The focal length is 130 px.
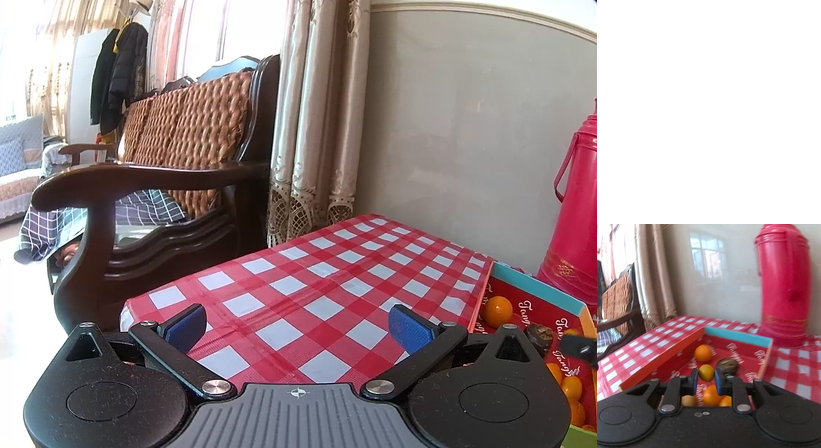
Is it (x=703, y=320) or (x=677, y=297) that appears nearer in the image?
(x=703, y=320)

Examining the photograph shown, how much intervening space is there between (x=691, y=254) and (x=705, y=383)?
1.761 ft

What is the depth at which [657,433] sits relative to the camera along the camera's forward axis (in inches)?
1.45

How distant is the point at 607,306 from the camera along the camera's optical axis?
1.167 meters

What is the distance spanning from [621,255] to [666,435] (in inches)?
70.44

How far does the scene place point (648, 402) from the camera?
0.059 meters

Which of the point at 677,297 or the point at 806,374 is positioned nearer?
the point at 806,374

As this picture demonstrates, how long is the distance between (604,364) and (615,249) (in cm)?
183.4

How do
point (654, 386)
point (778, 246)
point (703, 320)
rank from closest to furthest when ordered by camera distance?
point (654, 386), point (778, 246), point (703, 320)

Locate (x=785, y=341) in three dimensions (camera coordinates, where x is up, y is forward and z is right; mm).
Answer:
(-11, 280, 192)

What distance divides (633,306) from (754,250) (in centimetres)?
71.9

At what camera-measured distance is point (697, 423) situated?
0.150 feet

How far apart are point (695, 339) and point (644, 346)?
0.645 feet

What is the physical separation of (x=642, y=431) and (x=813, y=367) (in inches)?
12.18

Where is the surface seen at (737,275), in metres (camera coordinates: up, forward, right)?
(0.223, 0.429, 0.106)

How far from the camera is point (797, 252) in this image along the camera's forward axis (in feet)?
0.569

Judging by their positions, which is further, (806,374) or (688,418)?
(806,374)

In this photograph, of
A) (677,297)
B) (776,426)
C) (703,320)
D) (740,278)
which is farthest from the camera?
(677,297)

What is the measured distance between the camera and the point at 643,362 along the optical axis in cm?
29.8

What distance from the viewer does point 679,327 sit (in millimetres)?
483

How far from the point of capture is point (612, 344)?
63.3cm

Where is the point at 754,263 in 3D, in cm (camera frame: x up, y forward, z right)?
(25.1, 37.1, 15.8)

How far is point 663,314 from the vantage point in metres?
0.648
